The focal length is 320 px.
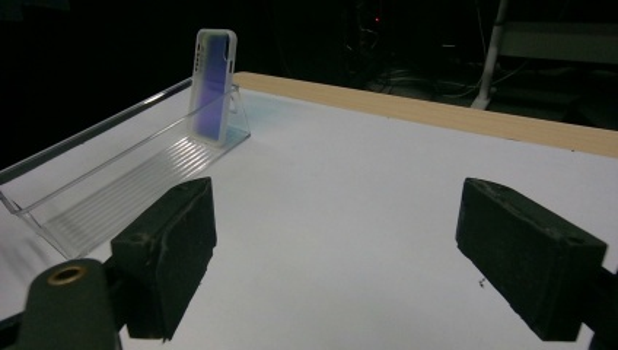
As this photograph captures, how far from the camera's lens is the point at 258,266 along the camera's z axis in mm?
271

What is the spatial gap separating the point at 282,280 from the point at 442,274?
125 millimetres

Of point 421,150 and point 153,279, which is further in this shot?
point 421,150

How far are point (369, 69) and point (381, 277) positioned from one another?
69.49 inches

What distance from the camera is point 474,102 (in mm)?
1534

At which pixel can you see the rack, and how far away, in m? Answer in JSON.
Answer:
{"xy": [110, 181], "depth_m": 0.397}

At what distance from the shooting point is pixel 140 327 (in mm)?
67

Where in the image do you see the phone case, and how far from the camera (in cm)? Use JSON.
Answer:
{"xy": [213, 83], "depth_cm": 41.3}

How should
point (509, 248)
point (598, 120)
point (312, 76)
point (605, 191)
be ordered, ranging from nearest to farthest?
1. point (509, 248)
2. point (605, 191)
3. point (598, 120)
4. point (312, 76)

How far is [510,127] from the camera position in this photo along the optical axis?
1.317 ft

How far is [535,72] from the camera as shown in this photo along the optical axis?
66.71 inches

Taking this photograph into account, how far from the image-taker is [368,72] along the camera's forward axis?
6.021 ft

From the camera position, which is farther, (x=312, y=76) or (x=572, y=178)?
(x=312, y=76)

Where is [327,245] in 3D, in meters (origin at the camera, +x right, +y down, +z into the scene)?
(0.017, 0.062, 0.277)

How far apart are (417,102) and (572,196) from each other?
249 mm

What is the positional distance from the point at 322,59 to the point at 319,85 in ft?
3.696

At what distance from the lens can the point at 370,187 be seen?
1.069 ft

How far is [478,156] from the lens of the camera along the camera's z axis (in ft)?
1.100

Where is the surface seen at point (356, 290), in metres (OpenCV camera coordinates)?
(0.037, 0.088, 0.241)
